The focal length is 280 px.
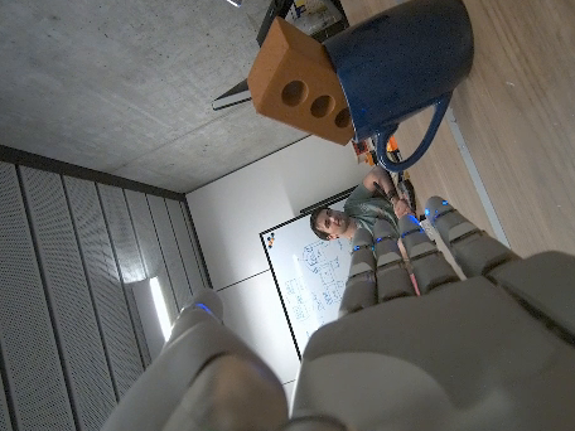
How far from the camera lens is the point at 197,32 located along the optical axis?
1.30m

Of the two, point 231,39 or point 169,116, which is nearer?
point 231,39

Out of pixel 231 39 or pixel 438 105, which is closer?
pixel 438 105

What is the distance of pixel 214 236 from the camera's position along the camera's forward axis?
2.91m

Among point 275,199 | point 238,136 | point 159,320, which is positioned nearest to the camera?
point 159,320

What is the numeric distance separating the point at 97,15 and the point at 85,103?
51.2cm

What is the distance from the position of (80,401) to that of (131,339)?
408 millimetres

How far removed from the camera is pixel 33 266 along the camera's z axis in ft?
5.06

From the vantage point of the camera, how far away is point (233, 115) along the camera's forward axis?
1.97 meters

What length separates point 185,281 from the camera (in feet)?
8.34

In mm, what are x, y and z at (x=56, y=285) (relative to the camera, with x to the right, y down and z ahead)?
(-1183, 339, 1598)

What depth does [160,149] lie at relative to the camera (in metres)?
2.09

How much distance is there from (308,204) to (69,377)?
1880 millimetres

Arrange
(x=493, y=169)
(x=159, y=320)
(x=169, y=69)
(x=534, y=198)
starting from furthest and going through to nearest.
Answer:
(x=159, y=320), (x=169, y=69), (x=493, y=169), (x=534, y=198)

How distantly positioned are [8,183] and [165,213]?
1.11 metres

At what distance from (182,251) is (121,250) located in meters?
0.63

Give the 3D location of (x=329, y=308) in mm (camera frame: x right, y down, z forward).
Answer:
(337, 661, 2110)

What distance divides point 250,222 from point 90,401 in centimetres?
163.6

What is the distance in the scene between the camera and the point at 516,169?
19.9 cm

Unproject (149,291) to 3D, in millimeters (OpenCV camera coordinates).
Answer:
(-930, 487, 2033)

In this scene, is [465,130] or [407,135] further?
[407,135]

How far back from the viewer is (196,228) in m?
2.98

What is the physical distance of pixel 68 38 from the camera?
46.76 inches
